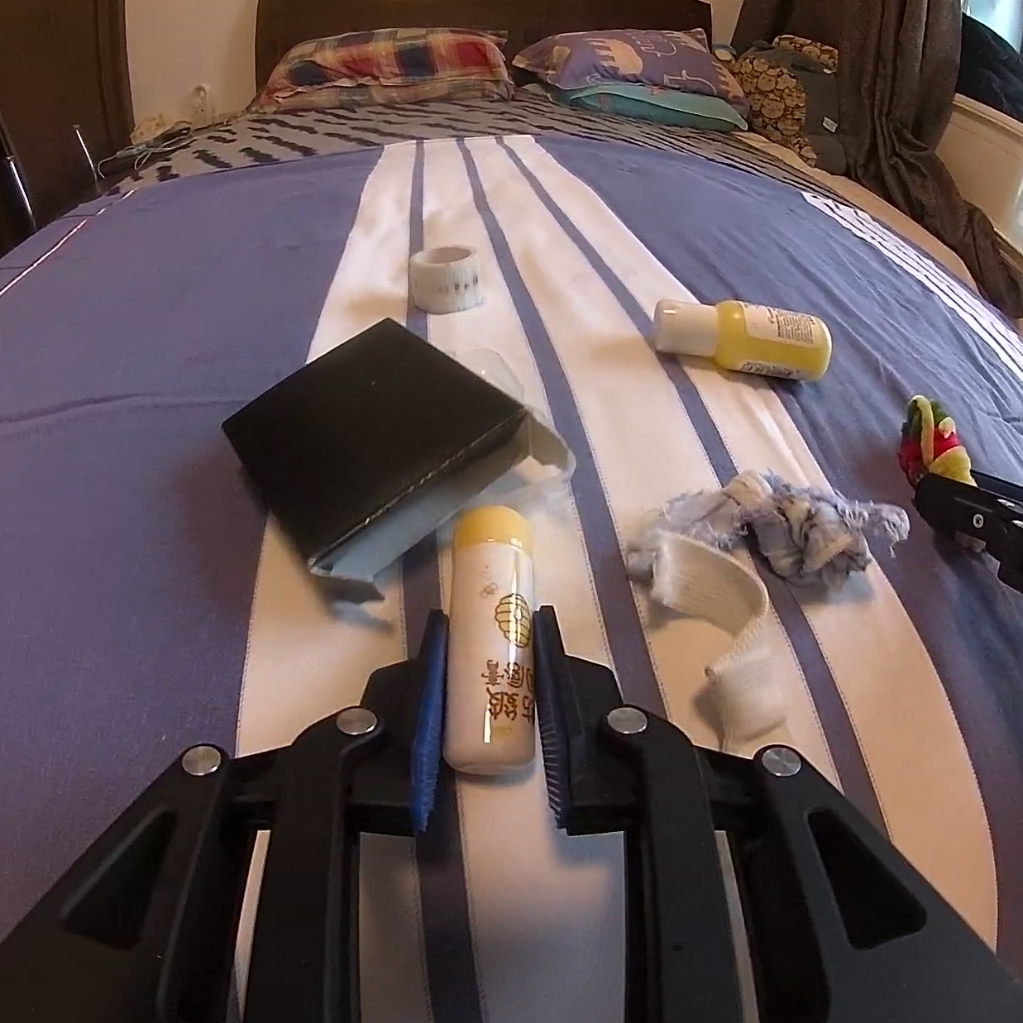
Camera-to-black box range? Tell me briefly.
It's about 5.3in away.
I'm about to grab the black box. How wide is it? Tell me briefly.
2.8in
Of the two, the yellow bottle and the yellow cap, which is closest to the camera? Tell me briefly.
The yellow cap is in front.
